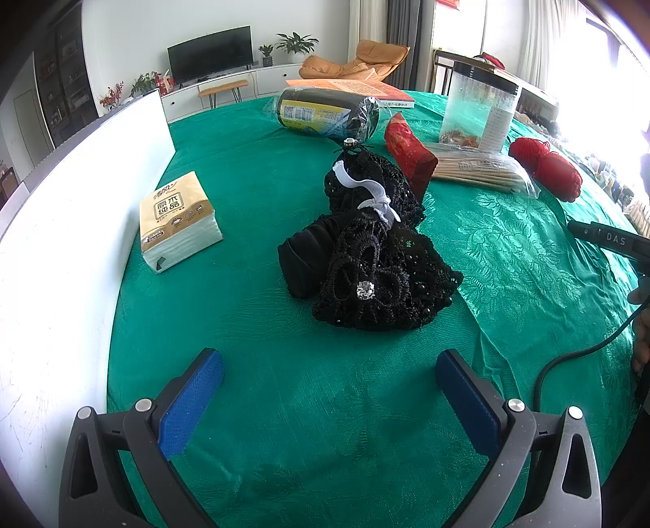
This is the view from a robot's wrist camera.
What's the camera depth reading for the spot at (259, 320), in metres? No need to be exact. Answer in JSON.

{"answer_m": 0.12}

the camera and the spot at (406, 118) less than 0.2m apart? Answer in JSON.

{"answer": false}

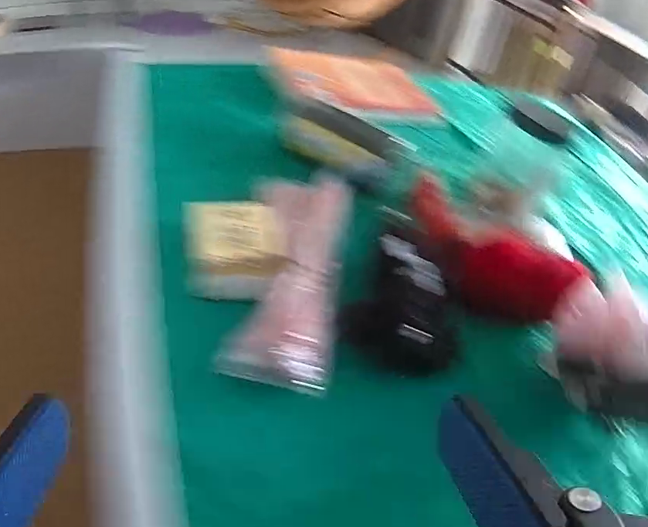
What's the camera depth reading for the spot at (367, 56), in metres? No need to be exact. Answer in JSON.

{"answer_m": 2.44}

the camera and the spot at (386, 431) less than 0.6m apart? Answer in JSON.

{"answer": true}

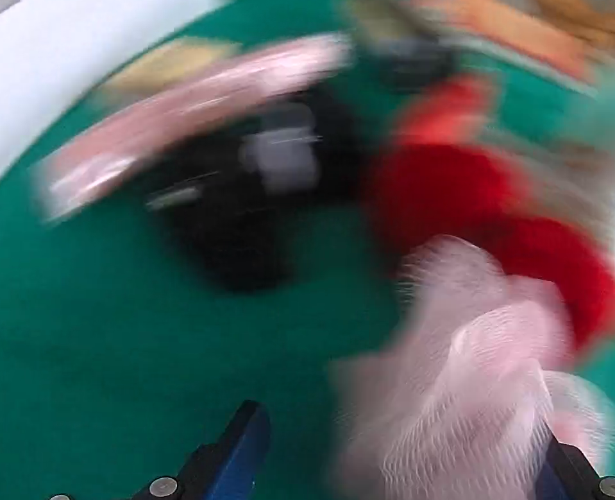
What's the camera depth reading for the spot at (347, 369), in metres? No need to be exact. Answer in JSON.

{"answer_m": 0.13}

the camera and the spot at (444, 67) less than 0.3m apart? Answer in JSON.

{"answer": true}

